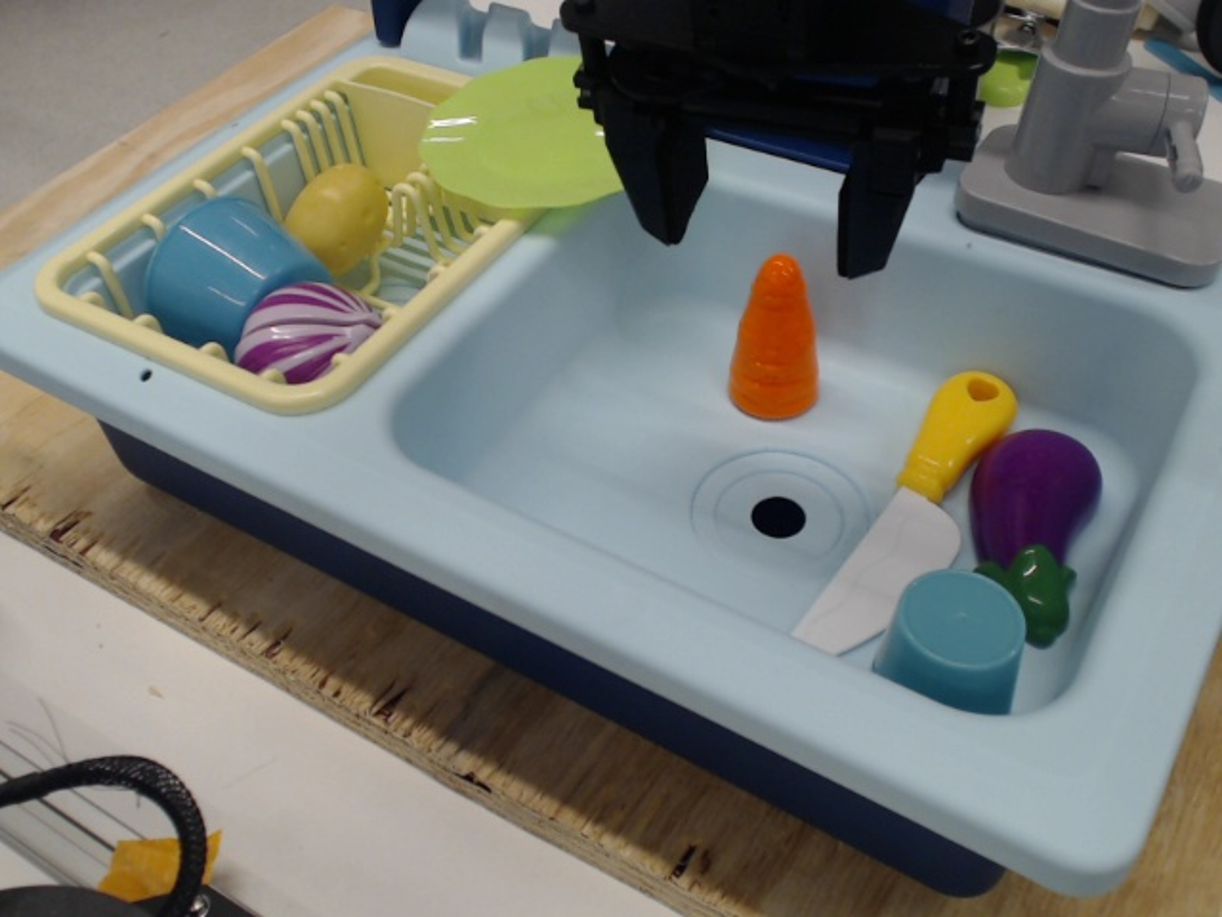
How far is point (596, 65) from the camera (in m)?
0.29
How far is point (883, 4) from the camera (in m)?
0.26
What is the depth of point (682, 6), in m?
0.26
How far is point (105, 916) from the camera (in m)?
0.26
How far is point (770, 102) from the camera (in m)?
0.28
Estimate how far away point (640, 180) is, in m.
0.30
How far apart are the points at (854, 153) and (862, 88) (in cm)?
1.9
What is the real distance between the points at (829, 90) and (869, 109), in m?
0.01
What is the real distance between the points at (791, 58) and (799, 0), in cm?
1.4
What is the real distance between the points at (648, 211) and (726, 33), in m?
0.07
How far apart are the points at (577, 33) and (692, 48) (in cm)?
3.2
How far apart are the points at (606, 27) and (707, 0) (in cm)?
3.3
